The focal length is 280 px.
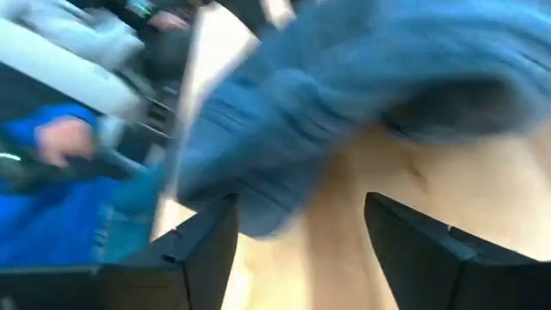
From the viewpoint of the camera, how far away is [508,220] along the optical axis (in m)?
0.131

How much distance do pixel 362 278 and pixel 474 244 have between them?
104mm

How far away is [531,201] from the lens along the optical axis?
129mm

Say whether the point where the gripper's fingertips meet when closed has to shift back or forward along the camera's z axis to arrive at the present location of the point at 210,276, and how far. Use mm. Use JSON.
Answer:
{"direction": "back", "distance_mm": 37}

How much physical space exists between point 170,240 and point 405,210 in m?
0.069

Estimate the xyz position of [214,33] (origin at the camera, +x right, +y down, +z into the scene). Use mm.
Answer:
(-97, -180, 408)

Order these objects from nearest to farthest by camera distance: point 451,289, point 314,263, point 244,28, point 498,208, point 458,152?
point 451,289
point 498,208
point 458,152
point 314,263
point 244,28

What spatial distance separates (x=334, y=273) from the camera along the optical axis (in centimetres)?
16.9

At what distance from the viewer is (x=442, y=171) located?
0.156m

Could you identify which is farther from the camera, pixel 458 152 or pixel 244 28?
pixel 244 28

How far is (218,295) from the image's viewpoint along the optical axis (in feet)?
0.261

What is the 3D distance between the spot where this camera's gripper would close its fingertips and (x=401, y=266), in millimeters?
40

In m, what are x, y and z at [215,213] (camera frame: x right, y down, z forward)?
(-0.019, 0.017, 0.083)

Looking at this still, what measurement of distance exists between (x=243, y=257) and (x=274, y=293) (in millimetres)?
39

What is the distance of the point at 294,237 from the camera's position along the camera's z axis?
195mm

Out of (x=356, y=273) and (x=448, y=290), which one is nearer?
(x=448, y=290)

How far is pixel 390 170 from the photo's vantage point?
6.84 inches

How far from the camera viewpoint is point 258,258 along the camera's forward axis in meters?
0.206

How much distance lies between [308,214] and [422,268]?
12.6cm

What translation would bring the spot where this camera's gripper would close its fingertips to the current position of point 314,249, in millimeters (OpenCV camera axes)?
(12, 42, 73)

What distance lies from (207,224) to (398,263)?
0.185 feet

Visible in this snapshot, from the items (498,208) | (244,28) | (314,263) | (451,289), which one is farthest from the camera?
(244,28)

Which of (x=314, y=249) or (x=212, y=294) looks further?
(x=314, y=249)

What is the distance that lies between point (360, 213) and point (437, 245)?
111 millimetres

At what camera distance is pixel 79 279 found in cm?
3.4

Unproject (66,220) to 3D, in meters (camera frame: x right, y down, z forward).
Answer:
(-0.504, 0.153, 0.651)

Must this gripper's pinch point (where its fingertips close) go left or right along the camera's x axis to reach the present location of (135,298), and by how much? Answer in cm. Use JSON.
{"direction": "left", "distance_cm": 3.2}
